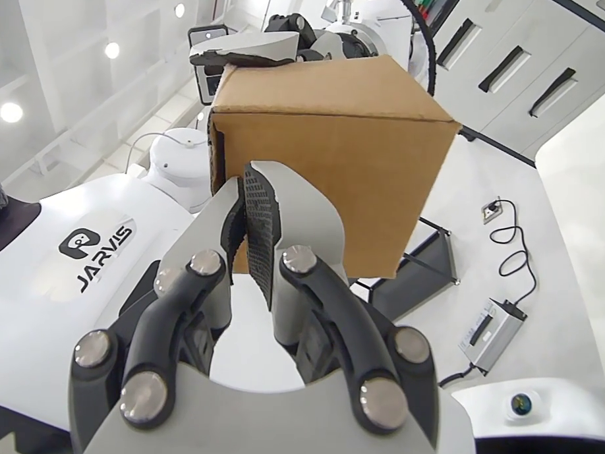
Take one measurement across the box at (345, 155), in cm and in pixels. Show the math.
True size ≈ 9.2 cm
Opposite edges: (216, 97), (429, 193)
Apparent size = √((429 − 216)² + (193 − 97)²) = 234 px
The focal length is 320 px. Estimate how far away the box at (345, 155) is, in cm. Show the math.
Distance from the camera = focal length × true size / apparent size = 320 × 9.2 / 234 = 12.6 cm
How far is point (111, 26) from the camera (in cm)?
471.4
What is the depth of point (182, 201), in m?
0.494
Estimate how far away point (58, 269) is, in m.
0.281
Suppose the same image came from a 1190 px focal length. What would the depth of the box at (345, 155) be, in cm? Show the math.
Distance from the camera = focal length × true size / apparent size = 1190 × 9.2 / 234 = 46.8 cm
